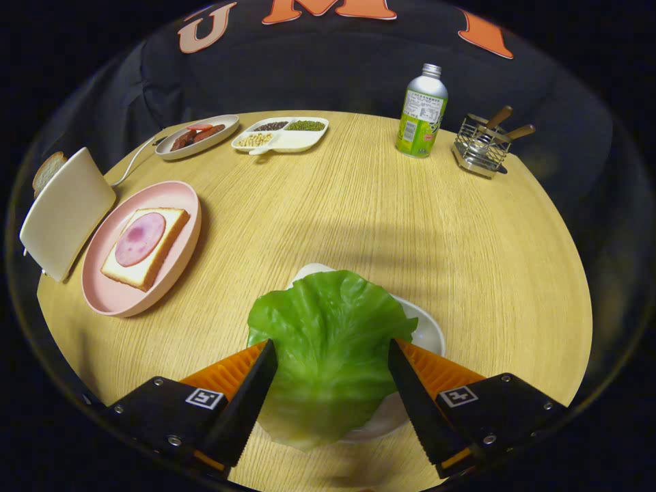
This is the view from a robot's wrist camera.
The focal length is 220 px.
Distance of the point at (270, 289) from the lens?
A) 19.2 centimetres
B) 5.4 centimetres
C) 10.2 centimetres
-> A)
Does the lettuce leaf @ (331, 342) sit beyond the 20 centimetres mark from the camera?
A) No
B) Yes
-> A)
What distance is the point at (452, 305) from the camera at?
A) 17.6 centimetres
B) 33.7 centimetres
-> A)
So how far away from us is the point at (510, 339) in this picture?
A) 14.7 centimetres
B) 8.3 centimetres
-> A)
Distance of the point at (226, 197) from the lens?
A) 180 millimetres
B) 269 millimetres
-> B)
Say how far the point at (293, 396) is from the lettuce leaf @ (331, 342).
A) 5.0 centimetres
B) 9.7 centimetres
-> A)
